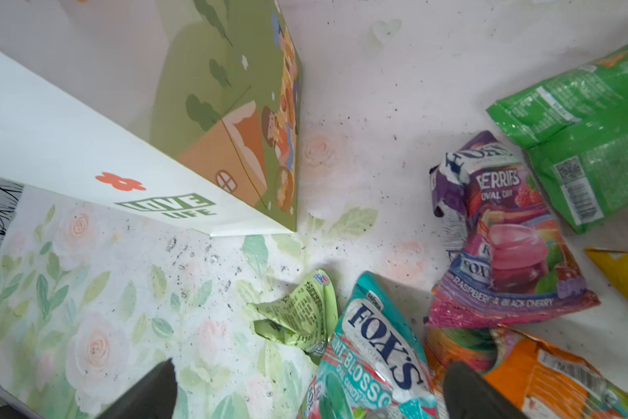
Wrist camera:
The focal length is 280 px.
Say right or left: which way should the bag at pixel [513, 279] move to be centred horizontally in this photo? Answer: left
To get to the green packet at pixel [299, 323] in this view, which way must the bag at pixel [513, 279] slide, left or right? Answer: left
moving the gripper 37 mm forward: do the fingertips end up past the bag at pixel [513, 279]? Reply YES or NO. Answer: NO
